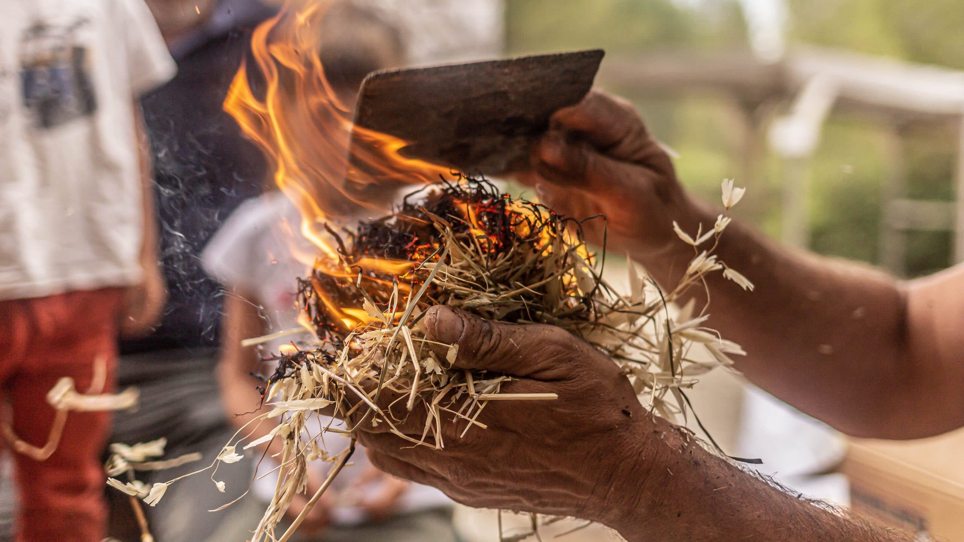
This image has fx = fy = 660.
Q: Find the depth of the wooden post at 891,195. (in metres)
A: 3.56
